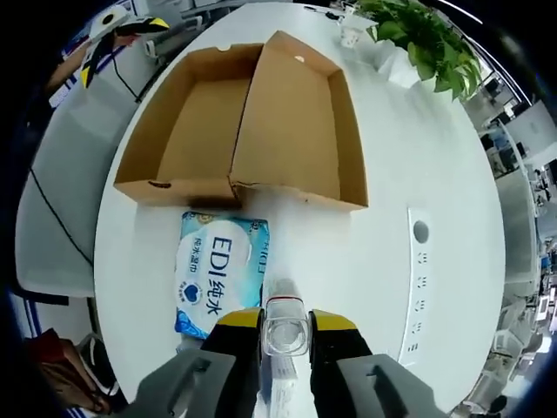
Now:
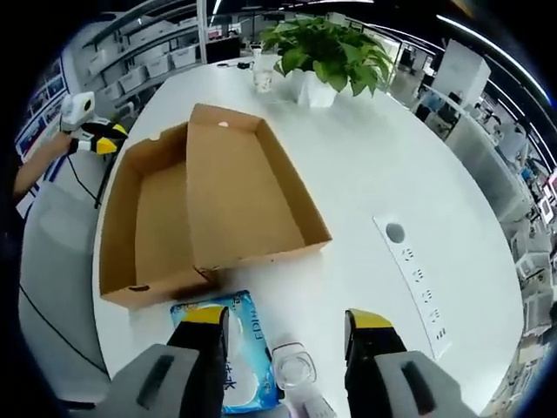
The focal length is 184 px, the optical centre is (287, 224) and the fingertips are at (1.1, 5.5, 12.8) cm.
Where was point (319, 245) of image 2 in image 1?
[353, 205]
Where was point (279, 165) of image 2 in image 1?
[343, 117]
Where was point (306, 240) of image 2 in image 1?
[342, 196]
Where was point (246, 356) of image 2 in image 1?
[241, 285]
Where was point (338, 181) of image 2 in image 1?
[391, 158]
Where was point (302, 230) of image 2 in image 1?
[342, 185]
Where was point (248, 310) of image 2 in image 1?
[262, 240]
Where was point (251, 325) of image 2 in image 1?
[259, 256]
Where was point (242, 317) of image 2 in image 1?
[254, 245]
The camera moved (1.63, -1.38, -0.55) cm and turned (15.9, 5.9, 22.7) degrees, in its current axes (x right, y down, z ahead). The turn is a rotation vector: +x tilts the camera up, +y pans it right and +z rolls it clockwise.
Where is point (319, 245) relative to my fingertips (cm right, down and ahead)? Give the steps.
Same point in image 1: (353, 205)
Lens distortion: too large to triangulate
Depth by eye ≈ 22.1 cm
Right of the camera = (x - centre x) · depth / focal length = (319 - 287) · 22.1 / 184 = 3.8 cm
Down from the camera = (y - centre y) · depth / focal length = (245 - 224) · 22.1 / 184 = 2.5 cm
From the fingertips = (right, down, depth) - fingertips = (3.8, 2.5, 22.1) - (1.1, 5.5, 12.8) = (2.7, -3.0, 9.3) cm
If I closed now, would that point be between the fingertips? no
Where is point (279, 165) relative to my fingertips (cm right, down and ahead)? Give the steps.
Same point in image 1: (343, 117)
Lens distortion: too large to triangulate
Depth by eye ≈ 30.4 cm
Right of the camera ≈ -1.3 cm
Down from the camera ≈ -10.2 cm
From the fingertips = (right, down, depth) - fingertips = (-1.3, -10.2, 30.4) - (1.1, 5.5, 12.8) = (-2.4, -15.7, 17.6) cm
If I closed now, would that point be between the fingertips? no
